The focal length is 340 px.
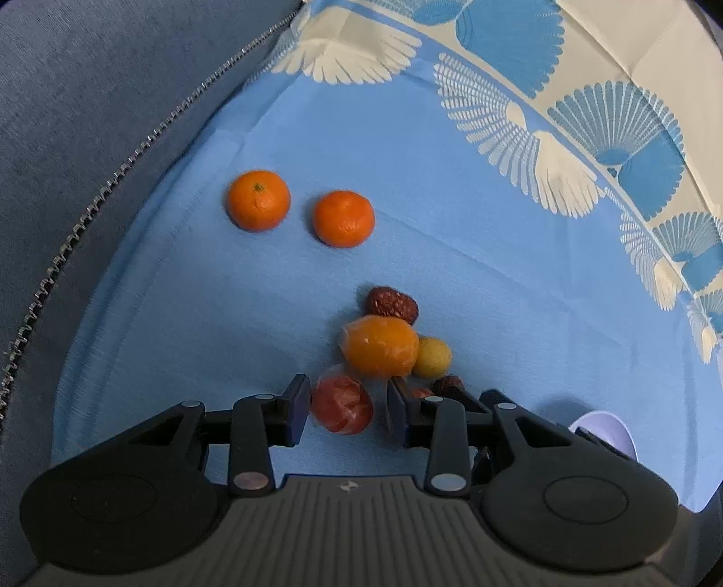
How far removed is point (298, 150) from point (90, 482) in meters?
0.241

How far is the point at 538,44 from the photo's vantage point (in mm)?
259

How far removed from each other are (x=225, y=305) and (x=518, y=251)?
0.246 meters

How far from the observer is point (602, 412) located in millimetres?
218

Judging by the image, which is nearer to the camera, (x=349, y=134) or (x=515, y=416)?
(x=515, y=416)

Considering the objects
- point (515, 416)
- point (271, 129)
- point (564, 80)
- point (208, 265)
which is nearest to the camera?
point (515, 416)

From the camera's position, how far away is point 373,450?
182 millimetres

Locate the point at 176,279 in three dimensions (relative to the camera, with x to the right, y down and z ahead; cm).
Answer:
(-10.0, -1.3, 17.4)

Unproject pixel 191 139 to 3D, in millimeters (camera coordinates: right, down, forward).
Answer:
(-117, -119, 205)

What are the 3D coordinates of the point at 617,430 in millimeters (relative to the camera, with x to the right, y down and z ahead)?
(251, 122, 226)

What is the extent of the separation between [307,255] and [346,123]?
13.6 cm

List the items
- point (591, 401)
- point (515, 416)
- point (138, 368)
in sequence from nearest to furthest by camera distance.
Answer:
point (515, 416)
point (138, 368)
point (591, 401)

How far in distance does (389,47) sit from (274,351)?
1.135 ft

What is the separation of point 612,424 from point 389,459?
0.730 feet

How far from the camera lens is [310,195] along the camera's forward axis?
22.4cm

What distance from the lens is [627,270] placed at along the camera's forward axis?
34.1 centimetres

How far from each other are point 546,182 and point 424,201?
18.9 centimetres

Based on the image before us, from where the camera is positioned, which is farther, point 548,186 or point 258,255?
point 548,186

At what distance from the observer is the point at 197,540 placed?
0.041 metres

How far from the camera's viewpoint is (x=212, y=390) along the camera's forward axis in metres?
0.165

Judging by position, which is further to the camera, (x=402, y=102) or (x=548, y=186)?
(x=548, y=186)

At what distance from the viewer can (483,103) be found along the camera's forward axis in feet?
1.071

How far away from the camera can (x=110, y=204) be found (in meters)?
0.145
